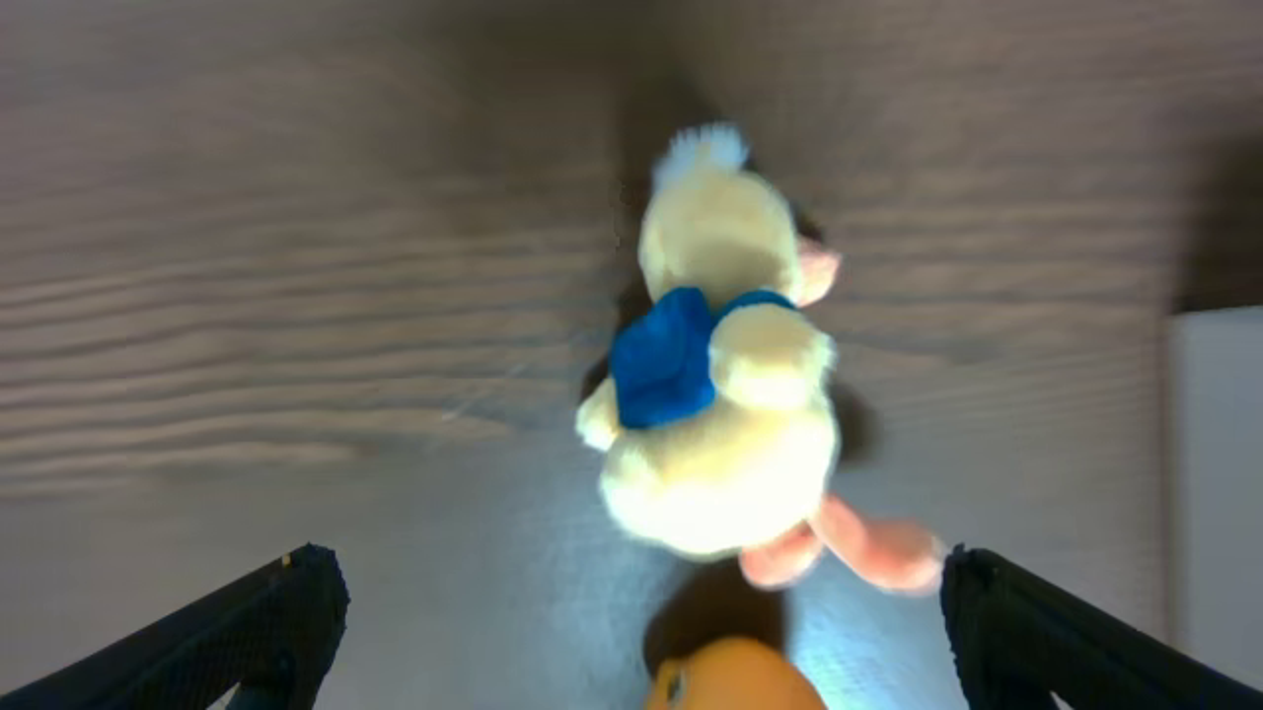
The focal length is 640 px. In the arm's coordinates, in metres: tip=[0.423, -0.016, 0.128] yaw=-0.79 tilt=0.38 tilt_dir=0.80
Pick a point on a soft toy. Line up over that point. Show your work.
Soft toy: at (707, 421)
Where the gripper would land: (635, 454)
Error right in the picture ≈ 0.020 m
Error up in the picture ≈ 0.010 m
Picture right, in the arm's axes = (cos(yaw), sin(yaw)) = (cos(-0.79), sin(-0.79)) = (0.704, -0.710)
Picture up, in the arm's axes = (-sin(yaw), cos(yaw)) = (0.710, 0.704)
Move = error right × picture right + error up × picture up = 0.020 × (0.704, -0.710) + 0.010 × (0.710, 0.704) = (0.021, -0.007) m
New position = tip + move = (0.423, -0.016) + (0.021, -0.007) = (0.444, -0.023) m
Length of the move = √(0.021² + (-0.007)²) = 0.022 m
Already lined up (within 0.02 m)? 0.022 ≥ 0.02, so no
